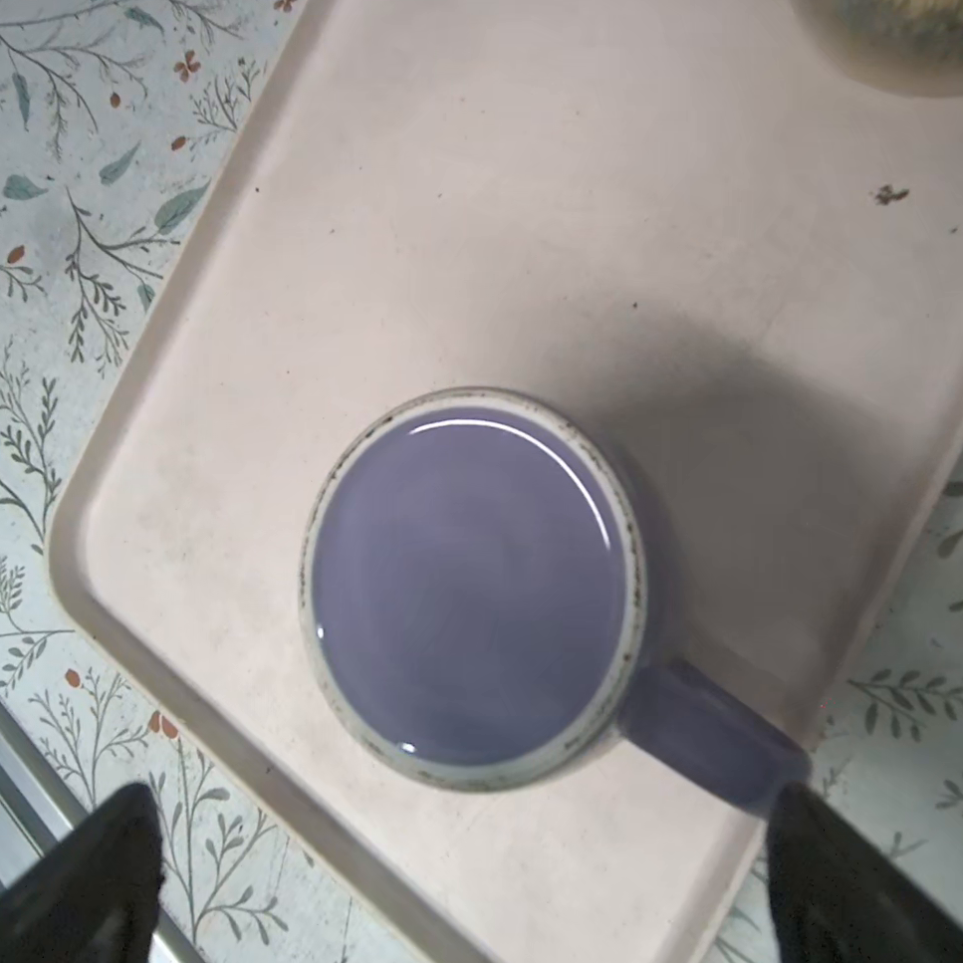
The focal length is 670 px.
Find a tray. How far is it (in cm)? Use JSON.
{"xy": [562, 164], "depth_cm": 23.1}
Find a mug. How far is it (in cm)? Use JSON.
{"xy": [489, 608], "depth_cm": 12.9}
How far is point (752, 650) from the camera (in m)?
0.187
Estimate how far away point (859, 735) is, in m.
0.177
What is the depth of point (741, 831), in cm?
18.1
